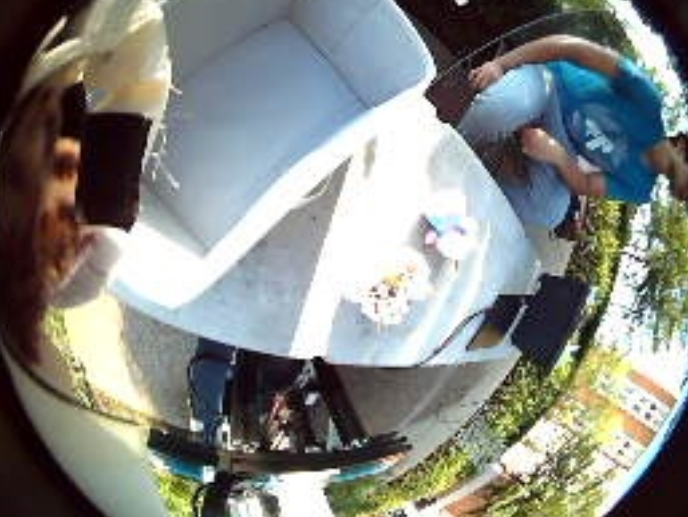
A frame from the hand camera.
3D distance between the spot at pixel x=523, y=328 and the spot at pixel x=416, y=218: 104 cm
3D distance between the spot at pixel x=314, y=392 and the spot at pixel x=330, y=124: 84 cm
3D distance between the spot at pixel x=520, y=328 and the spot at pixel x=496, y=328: 36 cm
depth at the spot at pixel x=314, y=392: 70 cm
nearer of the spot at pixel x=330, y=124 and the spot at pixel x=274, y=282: the spot at pixel x=330, y=124
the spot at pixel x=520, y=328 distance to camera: 84 cm
